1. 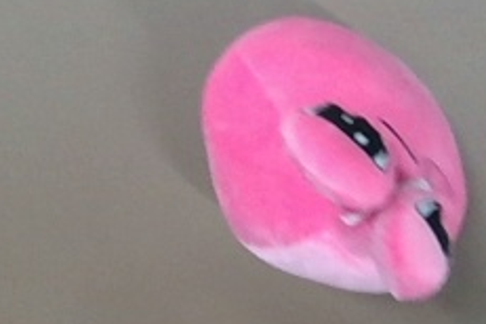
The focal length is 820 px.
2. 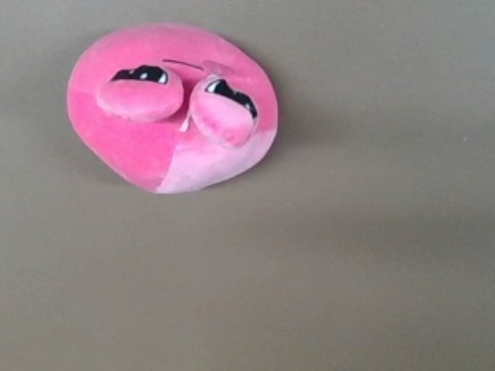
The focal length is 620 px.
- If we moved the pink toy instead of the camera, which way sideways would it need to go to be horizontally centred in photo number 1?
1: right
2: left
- 2
